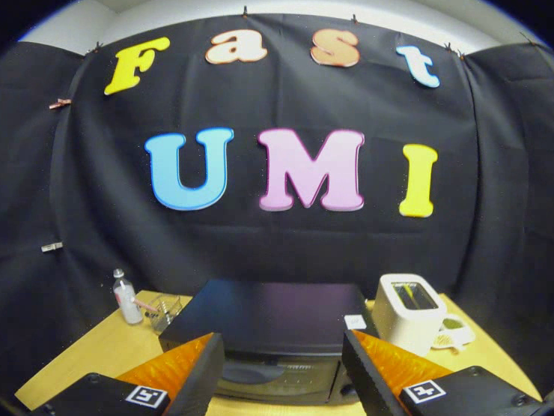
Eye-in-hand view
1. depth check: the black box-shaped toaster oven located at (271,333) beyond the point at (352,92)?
no
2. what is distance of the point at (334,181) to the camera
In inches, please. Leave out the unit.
32.2
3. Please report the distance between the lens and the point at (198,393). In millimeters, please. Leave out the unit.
72
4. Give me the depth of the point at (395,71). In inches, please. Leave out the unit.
31.1
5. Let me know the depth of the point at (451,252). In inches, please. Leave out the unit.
33.3
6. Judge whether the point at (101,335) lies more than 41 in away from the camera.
no
